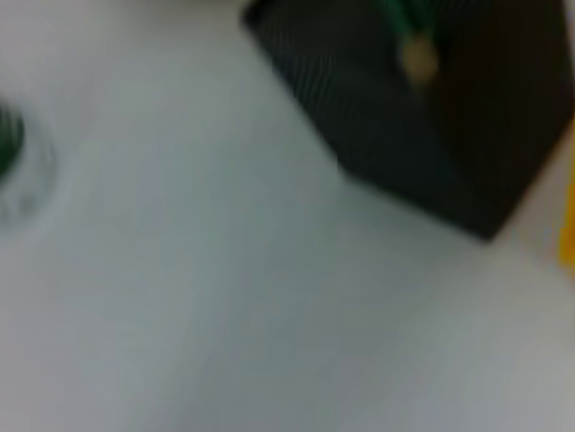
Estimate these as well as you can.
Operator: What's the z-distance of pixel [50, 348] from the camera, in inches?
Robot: 14.1 inches
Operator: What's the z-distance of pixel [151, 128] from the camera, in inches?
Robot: 15.4 inches
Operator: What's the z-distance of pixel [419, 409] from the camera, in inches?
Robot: 11.4 inches
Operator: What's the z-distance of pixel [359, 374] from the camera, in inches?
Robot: 11.9 inches
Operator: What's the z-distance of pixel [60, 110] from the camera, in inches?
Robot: 16.4 inches
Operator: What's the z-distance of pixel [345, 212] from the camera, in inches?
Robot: 13.2 inches
